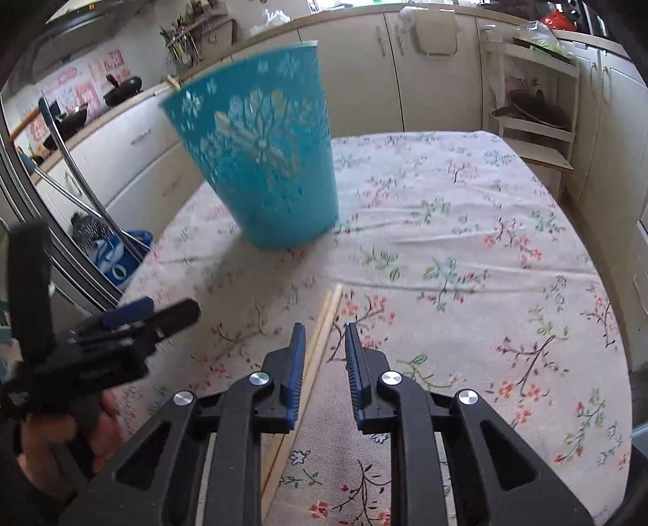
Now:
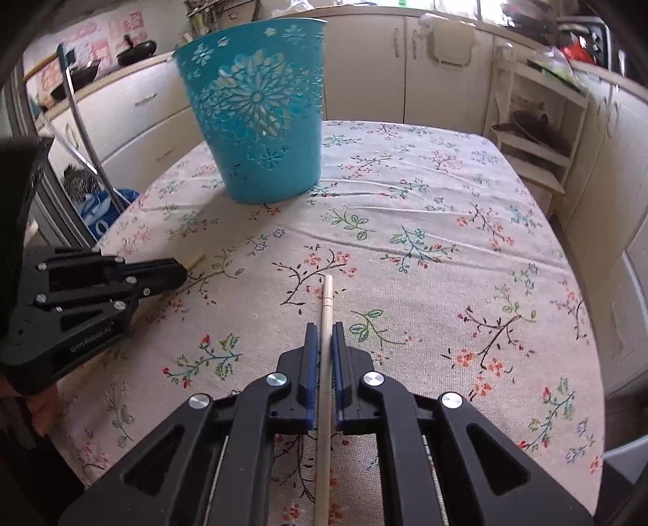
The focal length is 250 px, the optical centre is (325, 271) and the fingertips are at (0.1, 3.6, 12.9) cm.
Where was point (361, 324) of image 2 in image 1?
[407, 373]
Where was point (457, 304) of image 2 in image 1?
[495, 336]
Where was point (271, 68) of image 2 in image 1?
[271, 108]
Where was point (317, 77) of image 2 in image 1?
[321, 108]
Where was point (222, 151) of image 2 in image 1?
[234, 201]
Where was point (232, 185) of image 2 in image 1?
[250, 231]
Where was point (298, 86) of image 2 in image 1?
[304, 122]
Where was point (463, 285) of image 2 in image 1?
[498, 314]
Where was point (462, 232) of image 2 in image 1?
[491, 254]
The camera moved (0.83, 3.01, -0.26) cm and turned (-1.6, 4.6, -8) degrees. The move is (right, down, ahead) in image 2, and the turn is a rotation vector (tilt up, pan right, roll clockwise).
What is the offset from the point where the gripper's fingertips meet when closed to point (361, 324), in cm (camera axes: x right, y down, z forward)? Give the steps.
Same point in image 1: (407, 373)
Lens distortion: too large to triangulate
Depth ≈ 13.5 cm
Right of the camera = (x - centre x) * depth / focal length = (361 - 325) * 13.5 / 250 = 1.9 cm
Down from the camera = (y - centre y) * depth / focal length = (324 - 271) * 13.5 / 250 = 2.9 cm
Offset = (right, down, depth) - fingertips = (1.9, 2.9, 13.5) - (0.1, 3.6, 12.9) = (1.8, -0.7, 0.6) cm
If I closed now, would that point be between the fingertips? maybe
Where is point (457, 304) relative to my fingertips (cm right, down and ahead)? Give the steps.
Same point in image 1: (495, 336)
Lens distortion: too large to triangulate
Depth ≈ 13.6 cm
Right of the camera ≈ 8.0 cm
Down from the camera ≈ 2.1 cm
Offset = (right, down, depth) - fingertips = (8.0, 2.1, 13.6) - (0.1, 3.6, 12.9) = (7.9, -1.5, 0.7) cm
If I closed now, would that point be between the fingertips? no
